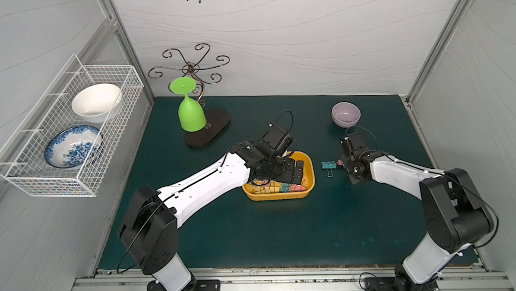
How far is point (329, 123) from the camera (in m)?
1.147
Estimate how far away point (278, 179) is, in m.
0.740
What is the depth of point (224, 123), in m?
1.128
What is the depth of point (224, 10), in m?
0.943
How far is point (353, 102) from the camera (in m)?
1.160
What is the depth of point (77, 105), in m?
0.717
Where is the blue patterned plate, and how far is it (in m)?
(69, 146), 0.659 m
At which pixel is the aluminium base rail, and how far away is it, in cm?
(218, 290), 74.9 cm
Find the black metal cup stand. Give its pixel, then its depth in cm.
(216, 120), 113.9 cm
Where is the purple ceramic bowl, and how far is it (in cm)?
(345, 114), 114.7 cm
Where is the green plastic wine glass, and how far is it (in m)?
(192, 118), 0.870 m
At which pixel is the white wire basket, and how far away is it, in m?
(72, 136), 0.658 m
